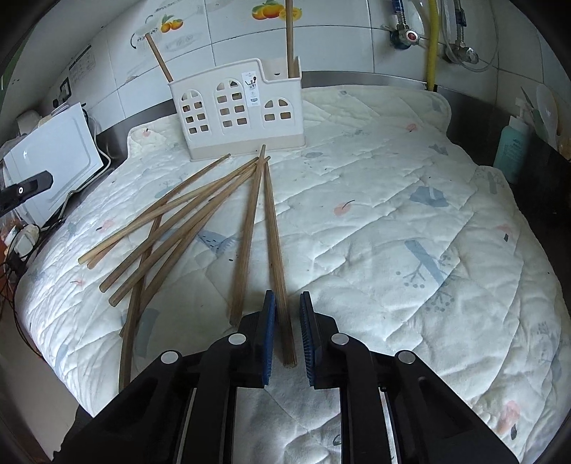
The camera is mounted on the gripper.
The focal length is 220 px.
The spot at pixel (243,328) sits 0.086 meters from the camera.
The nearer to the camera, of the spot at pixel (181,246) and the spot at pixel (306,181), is the spot at pixel (181,246).
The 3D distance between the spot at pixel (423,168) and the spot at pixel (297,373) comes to 0.270 meters.
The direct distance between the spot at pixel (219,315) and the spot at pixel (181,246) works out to 0.078 meters.
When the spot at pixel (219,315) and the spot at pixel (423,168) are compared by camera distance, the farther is the spot at pixel (423,168).
